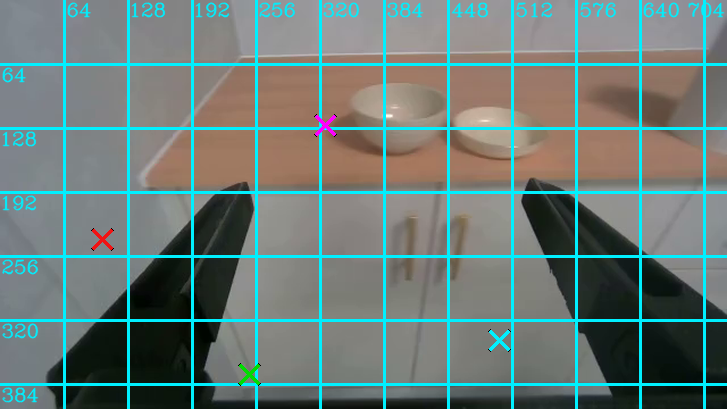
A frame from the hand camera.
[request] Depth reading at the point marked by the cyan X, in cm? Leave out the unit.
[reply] 80.1
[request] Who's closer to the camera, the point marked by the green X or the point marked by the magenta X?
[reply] point marked by the magenta X
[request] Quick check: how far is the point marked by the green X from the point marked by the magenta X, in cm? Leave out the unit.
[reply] 66.1
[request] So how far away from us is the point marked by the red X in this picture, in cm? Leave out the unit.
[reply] 42.8
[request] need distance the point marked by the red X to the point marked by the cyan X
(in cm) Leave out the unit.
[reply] 75.0
